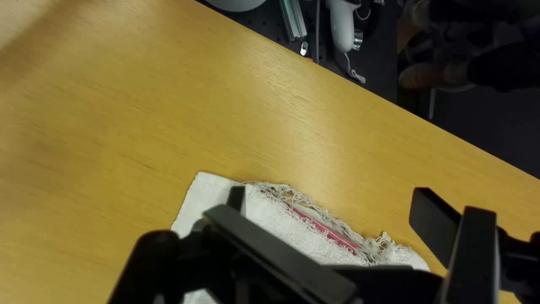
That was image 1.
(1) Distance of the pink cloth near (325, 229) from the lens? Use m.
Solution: 0.382 m
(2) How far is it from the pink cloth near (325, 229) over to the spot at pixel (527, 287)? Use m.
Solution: 0.274 m
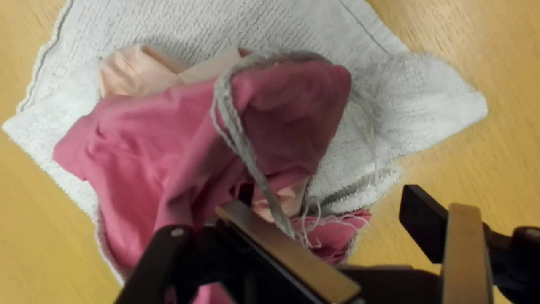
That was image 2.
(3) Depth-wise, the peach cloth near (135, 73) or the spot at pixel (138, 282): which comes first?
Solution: the spot at pixel (138, 282)
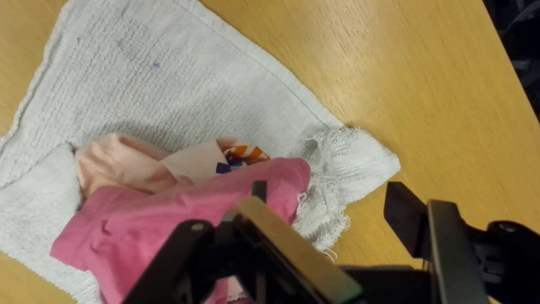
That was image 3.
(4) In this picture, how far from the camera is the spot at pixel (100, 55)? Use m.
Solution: 0.288 m
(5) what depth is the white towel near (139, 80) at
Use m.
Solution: 0.297 m
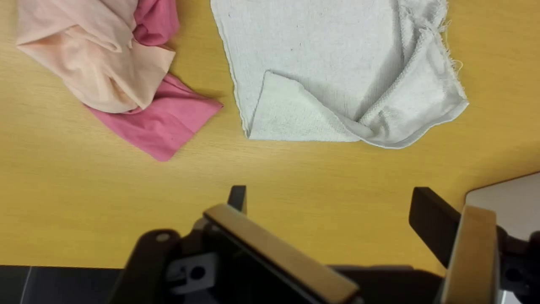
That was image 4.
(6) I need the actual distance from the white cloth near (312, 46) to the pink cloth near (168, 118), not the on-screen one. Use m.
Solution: 0.262 m
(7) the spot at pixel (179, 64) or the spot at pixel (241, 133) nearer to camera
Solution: the spot at pixel (179, 64)
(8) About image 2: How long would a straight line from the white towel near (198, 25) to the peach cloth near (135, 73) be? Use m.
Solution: 0.070 m
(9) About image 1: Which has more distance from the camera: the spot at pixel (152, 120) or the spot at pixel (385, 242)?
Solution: the spot at pixel (385, 242)
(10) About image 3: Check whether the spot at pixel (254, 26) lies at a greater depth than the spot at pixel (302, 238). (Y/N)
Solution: Y
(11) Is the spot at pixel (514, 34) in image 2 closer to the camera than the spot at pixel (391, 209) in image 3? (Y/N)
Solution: N
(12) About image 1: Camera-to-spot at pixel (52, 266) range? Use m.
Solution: 0.333 m
